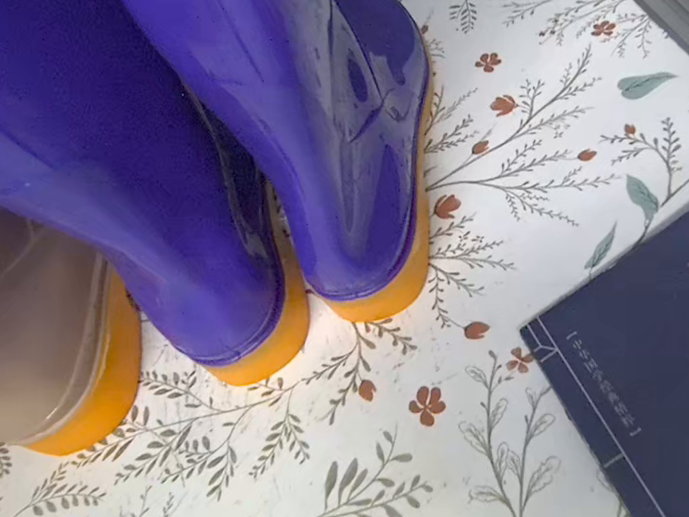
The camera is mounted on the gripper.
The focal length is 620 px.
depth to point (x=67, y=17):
20.1 cm
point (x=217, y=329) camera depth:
28.4 cm
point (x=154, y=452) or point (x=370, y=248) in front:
Point (x=370, y=248)
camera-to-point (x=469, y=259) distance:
31.4 cm
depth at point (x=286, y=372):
32.2 cm
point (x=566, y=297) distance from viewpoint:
28.0 cm
